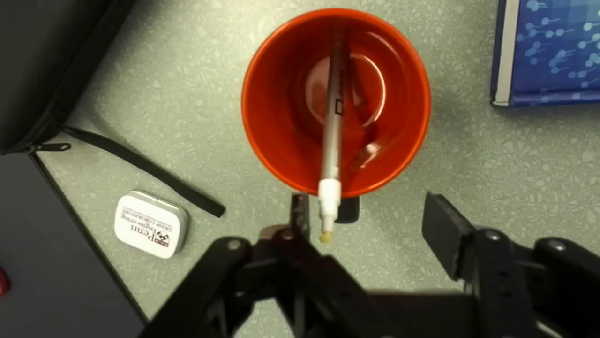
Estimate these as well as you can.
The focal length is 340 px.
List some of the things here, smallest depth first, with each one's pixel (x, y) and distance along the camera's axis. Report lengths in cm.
blue book: [546, 52], 17.9 cm
black zippered case: [51, 49], 21.3 cm
red object: [387, 100], 22.0 cm
red object: [4, 282], 33.6 cm

